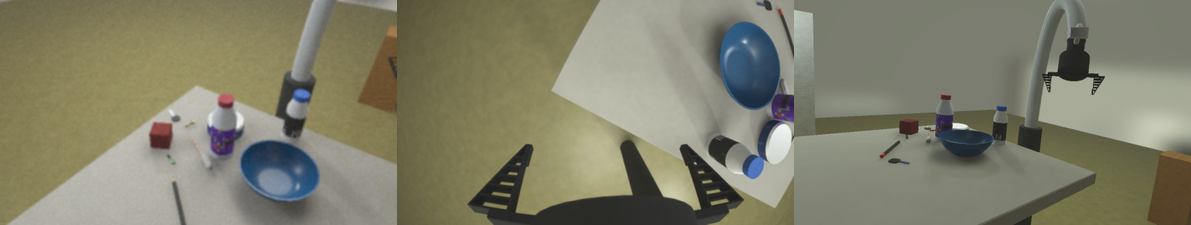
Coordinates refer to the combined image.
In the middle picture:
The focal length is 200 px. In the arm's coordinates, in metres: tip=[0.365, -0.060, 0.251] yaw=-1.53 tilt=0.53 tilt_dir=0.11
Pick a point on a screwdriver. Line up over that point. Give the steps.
Screwdriver: pixel (784, 87)
Going straight down, the gripper lands at: (605, 114)
Offset right in the image ~ 0.367 m
Offset up in the image ~ 0.058 m
Image right, in the arm's axes = (cos(yaw), sin(yaw)) = (cos(-1.53), sin(-1.53)) = (0.041, -0.999)
Image up, in the arm's axes = (-sin(yaw), cos(yaw)) = (0.999, 0.041)
Move = offset right * image right + offset up * image up = 0.367 * (0.041, -0.999) + 0.058 * (0.999, 0.041) = (0.073, -0.364) m
Target = tip + move = (0.365, -0.060) + (0.073, -0.364) = (0.438, -0.424) m
Distance to move = sqrt(0.073**2 + (-0.364)**2) = 0.371 m
Already lined up (within 0.02 m)? 0.371 >= 0.02, so no
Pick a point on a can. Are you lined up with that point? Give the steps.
Can: pixel (774, 141)
Going straight down, the gripper lands at: (605, 114)
Offset right in the image ~ 0.320 m
Offset up in the image ~ -0.045 m
Image right, in the arm's axes = (cos(yaw), sin(yaw)) = (cos(-1.53), sin(-1.53)) = (0.041, -0.999)
Image up, in the arm's axes = (-sin(yaw), cos(yaw)) = (0.999, 0.041)
Move = offset right * image right + offset up * image up = 0.320 * (0.041, -0.999) + (-0.045) * (0.999, 0.041) = (-0.032, -0.322) m
Target = tip + move = (0.365, -0.060) + (-0.032, -0.322) = (0.333, -0.382) m
Distance to move = sqrt((-0.032)**2 + (-0.322)**2) = 0.324 m
Lined up (within 0.02 m)? 0.324 >= 0.02, so no
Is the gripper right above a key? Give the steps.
Key: pixel (766, 4)
Going straight down, the gripper lands at: (605, 114)
Offset right in the image ~ 0.337 m
Offset up in the image ~ 0.229 m
Image right, in the arm's axes = (cos(yaw), sin(yaw)) = (cos(-1.53), sin(-1.53)) = (0.041, -0.999)
Image up, in the arm's axes = (-sin(yaw), cos(yaw)) = (0.999, 0.041)
Move = offset right * image right + offset up * image up = 0.337 * (0.041, -0.999) + 0.229 * (0.999, 0.041) = (0.243, -0.327) m
Target = tip + move = (0.365, -0.060) + (0.243, -0.327) = (0.608, -0.387) m
Distance to move = sqrt(0.243**2 + (-0.327)**2) = 0.407 m
Lined up (within 0.02 m)? 0.407 >= 0.02, so no
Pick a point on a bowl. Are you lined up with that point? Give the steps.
Bowl: pixel (749, 65)
Going straight down, the gripper lands at: (605, 114)
Offset right in the image ~ 0.264 m
Offset up in the image ~ 0.090 m
Image right, in the arm's axes = (cos(yaw), sin(yaw)) = (cos(-1.53), sin(-1.53)) = (0.041, -0.999)
Image up, in the arm's axes = (-sin(yaw), cos(yaw)) = (0.999, 0.041)
Move = offset right * image right + offset up * image up = 0.264 * (0.041, -0.999) + 0.090 * (0.999, 0.041) = (0.101, -0.260) m
Target = tip + move = (0.365, -0.060) + (0.101, -0.260) = (0.466, -0.320) m
Distance to move = sqrt(0.101**2 + (-0.260)**2) = 0.279 m
Lined up (within 0.02 m)? 0.279 >= 0.02, so no
